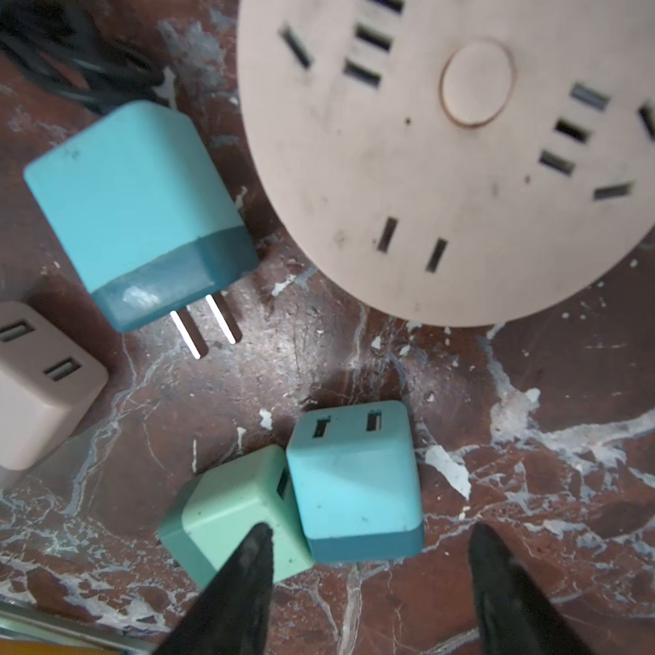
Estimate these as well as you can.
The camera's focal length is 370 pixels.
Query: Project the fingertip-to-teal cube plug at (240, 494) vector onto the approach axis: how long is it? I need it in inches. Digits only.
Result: 1.0
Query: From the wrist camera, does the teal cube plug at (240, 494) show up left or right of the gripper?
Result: left
